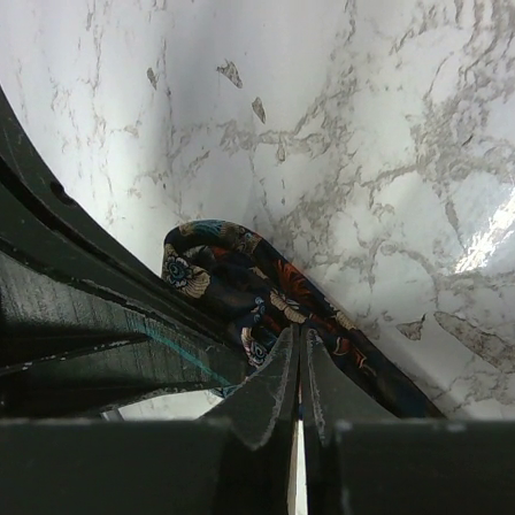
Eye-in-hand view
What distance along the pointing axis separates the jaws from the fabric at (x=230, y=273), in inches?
0.8 in.
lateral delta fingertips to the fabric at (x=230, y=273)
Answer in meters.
0.024 m to the left.
